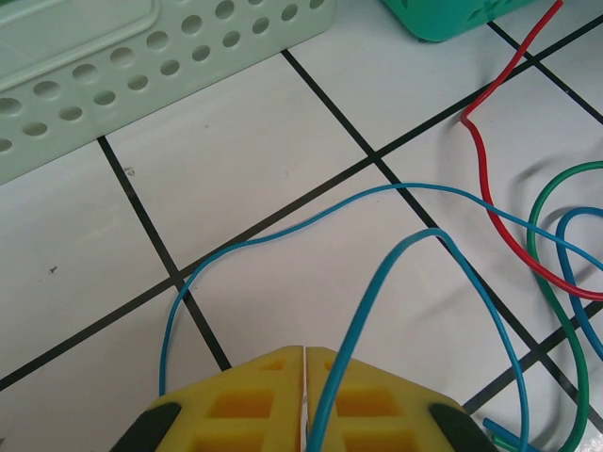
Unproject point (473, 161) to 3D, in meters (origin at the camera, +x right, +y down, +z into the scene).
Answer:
(0.077, -0.030, 0.165)

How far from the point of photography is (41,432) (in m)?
0.131

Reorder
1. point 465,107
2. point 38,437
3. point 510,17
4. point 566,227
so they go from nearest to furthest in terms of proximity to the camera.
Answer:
point 38,437, point 566,227, point 465,107, point 510,17

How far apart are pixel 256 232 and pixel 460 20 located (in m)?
0.134

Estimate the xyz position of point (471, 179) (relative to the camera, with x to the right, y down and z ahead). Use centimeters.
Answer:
(7.5, -2.1, 16.2)

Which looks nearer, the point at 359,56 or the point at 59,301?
the point at 59,301

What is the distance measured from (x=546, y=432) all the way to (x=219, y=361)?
11.8cm

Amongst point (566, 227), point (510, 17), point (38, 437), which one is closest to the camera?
point (38, 437)

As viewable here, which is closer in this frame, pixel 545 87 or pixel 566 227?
pixel 566 227

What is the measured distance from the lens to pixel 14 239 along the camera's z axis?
15.7 cm

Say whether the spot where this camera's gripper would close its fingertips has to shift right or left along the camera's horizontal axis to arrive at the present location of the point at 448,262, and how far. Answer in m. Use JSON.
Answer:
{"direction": "right", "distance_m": 0.058}

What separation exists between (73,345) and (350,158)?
13.6cm

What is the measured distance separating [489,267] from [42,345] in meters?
0.177

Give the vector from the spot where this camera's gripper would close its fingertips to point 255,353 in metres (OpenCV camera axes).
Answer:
(-0.018, 0.013, 0.045)

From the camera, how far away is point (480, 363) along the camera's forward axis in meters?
0.136

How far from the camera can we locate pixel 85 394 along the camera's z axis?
0.135m

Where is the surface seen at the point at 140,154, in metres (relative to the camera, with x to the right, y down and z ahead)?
(-0.073, -0.034, 0.170)

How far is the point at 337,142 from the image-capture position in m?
0.170

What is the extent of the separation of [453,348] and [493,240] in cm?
4.8

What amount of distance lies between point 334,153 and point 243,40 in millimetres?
66

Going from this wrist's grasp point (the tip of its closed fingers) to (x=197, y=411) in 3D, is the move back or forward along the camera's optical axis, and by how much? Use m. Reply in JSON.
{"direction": "back", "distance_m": 0.032}

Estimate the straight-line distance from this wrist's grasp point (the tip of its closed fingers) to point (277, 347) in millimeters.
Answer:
48

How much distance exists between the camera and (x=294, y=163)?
167 millimetres

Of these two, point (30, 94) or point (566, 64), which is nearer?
point (30, 94)

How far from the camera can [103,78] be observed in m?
0.144

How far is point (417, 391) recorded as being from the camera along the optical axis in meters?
0.068

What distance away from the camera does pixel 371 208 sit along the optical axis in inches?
6.23
